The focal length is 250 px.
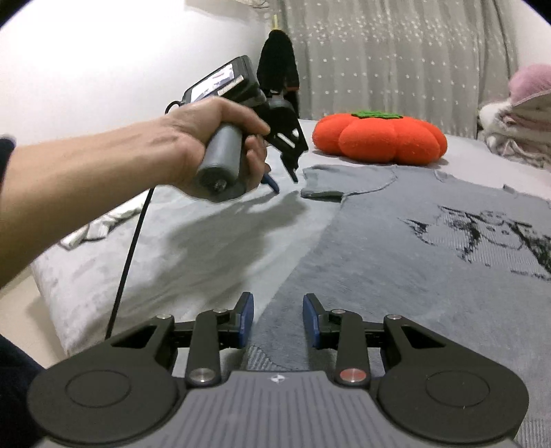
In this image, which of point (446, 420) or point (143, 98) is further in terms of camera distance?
point (143, 98)

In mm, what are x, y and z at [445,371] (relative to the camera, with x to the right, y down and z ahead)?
(44, 35, 48)

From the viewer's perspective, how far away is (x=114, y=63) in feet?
3.790

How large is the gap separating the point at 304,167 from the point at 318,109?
2333 mm

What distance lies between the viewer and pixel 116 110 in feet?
4.230

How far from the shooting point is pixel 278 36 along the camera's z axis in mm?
2124

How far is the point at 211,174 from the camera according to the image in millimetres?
172

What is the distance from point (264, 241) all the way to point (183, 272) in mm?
87

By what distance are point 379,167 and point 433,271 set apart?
0.348 meters

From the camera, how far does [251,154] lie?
22.5 cm

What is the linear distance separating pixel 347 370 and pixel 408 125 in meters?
0.616

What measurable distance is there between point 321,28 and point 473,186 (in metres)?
2.634

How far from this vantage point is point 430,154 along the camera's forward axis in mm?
490

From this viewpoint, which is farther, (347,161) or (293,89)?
(293,89)

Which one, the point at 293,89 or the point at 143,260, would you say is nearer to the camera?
the point at 143,260

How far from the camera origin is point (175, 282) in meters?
0.212

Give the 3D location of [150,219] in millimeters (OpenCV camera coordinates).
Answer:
(-184, -26, 344)

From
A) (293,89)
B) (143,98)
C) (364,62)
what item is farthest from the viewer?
(293,89)

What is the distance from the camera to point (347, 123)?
57.9cm

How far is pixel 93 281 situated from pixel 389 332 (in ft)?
0.886

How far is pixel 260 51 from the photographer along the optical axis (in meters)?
2.293

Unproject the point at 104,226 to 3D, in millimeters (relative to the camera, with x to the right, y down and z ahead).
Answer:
(-260, -15, 325)

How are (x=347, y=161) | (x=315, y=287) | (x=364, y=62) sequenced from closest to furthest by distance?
(x=315, y=287) → (x=347, y=161) → (x=364, y=62)
